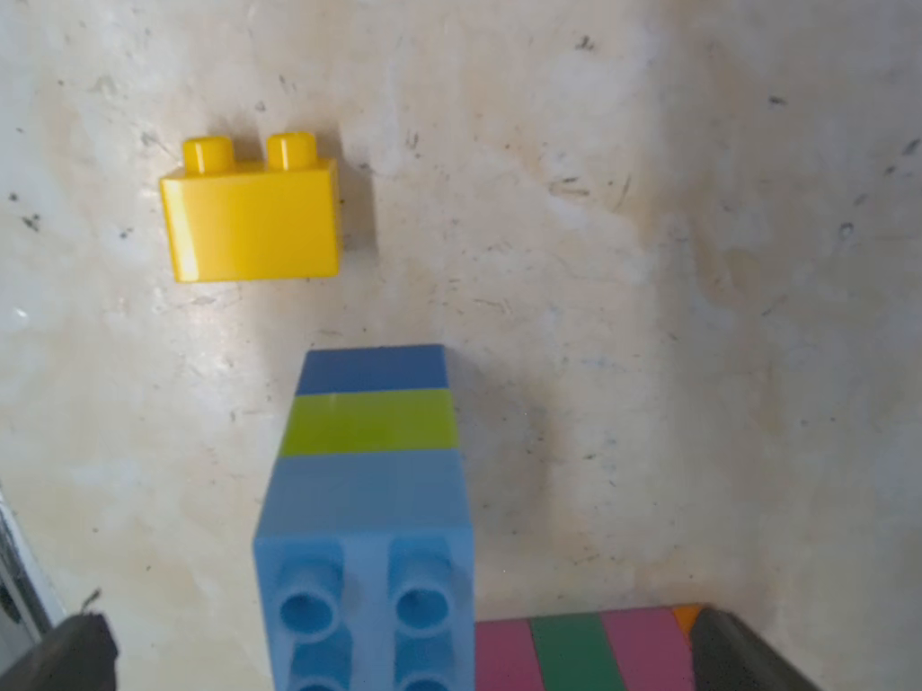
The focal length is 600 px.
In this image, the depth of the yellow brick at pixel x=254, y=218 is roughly 0.112 meters.
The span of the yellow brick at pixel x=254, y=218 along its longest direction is 0.032 meters.
